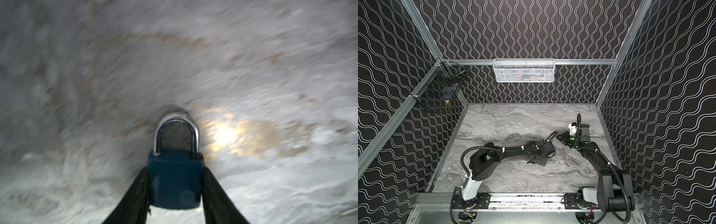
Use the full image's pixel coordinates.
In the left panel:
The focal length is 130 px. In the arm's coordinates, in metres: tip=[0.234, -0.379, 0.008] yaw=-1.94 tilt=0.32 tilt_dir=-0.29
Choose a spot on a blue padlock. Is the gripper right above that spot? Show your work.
Blue padlock: pixel (175, 182)
Where the gripper would land: (174, 177)
Offset right in the picture ≈ 0.001 m
Offset up in the picture ≈ 0.005 m, ignoring height (the point only appears below the landing spot because of the viewpoint)
Picture right, in the arm's axes = (cos(yaw), sin(yaw)) = (cos(-1.94), sin(-1.94)) = (-0.361, -0.933)
Picture up, in the arm's axes = (-sin(yaw), cos(yaw)) = (0.933, -0.361)
Move = offset right * picture right + offset up * picture up = 0.001 * (-0.361, -0.933) + 0.005 * (0.933, -0.361) = (0.004, -0.003) m
New position = tip + move = (0.234, -0.379) + (0.004, -0.003) = (0.238, -0.382) m
Distance to move = sqrt(0.004^2 + (-0.003)^2) = 0.005 m
Lined up (within 0.02 m)? 0.005 < 0.02, so yes
